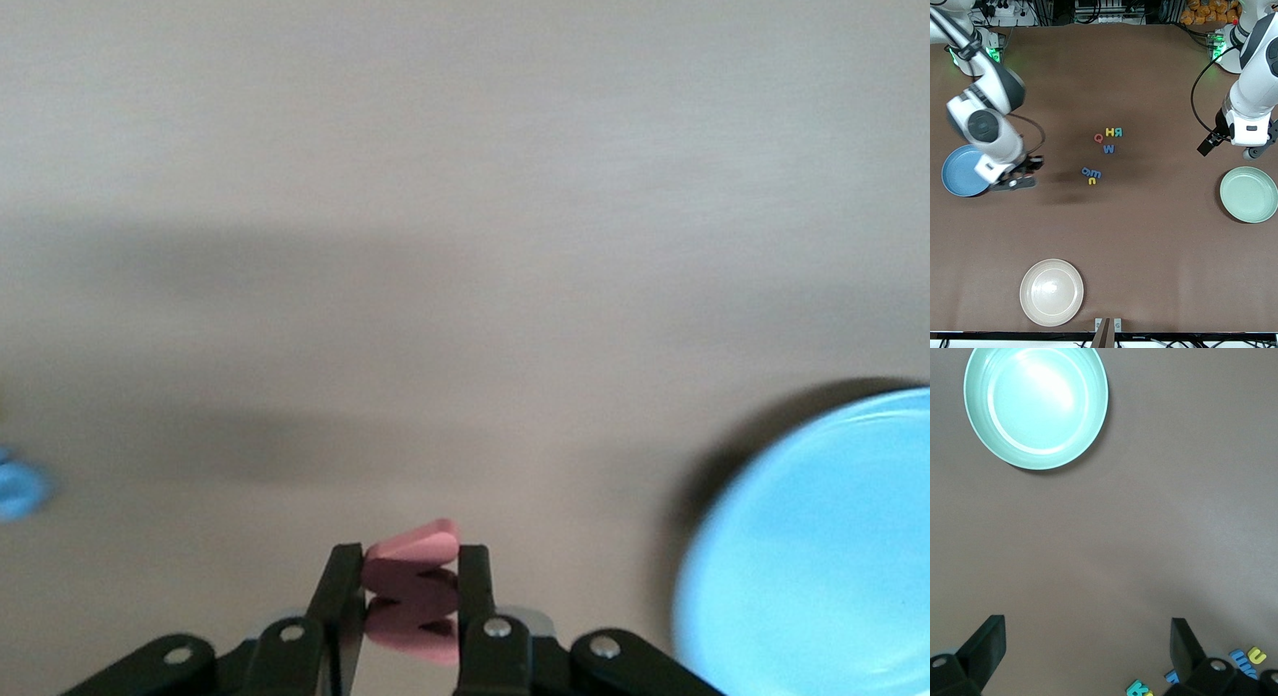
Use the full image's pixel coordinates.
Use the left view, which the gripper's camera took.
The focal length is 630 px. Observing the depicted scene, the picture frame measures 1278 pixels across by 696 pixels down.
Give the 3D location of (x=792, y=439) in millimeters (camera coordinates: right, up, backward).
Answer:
(135, -38, -261)

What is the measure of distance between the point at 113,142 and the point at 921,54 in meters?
0.329

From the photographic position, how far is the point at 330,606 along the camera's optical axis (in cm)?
12.8

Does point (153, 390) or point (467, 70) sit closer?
point (467, 70)

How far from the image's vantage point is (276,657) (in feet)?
0.355

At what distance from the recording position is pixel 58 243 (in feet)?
0.860

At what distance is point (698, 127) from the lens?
0.845 feet

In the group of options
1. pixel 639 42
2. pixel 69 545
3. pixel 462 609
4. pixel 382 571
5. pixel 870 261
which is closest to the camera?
pixel 462 609

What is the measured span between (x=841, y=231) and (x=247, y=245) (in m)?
0.252

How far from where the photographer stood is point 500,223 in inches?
10.40

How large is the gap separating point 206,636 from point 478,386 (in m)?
0.185

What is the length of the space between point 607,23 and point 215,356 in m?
0.215

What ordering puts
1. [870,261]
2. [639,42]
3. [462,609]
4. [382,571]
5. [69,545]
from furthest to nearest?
[69,545]
[870,261]
[639,42]
[382,571]
[462,609]

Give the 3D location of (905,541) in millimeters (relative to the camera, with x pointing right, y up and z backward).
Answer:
(205, -90, -294)

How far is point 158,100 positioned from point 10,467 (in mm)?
177

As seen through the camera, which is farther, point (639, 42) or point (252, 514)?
point (252, 514)

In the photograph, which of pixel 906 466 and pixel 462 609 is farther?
pixel 906 466

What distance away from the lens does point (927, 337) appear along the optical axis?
0.279 meters

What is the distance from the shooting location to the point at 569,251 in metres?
0.268

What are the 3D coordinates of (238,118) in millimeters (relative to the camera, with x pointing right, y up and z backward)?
(-93, 94, -253)

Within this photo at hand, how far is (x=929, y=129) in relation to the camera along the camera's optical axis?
0.260 m

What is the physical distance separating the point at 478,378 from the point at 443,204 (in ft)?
0.253

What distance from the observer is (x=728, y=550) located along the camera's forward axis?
0.288 metres
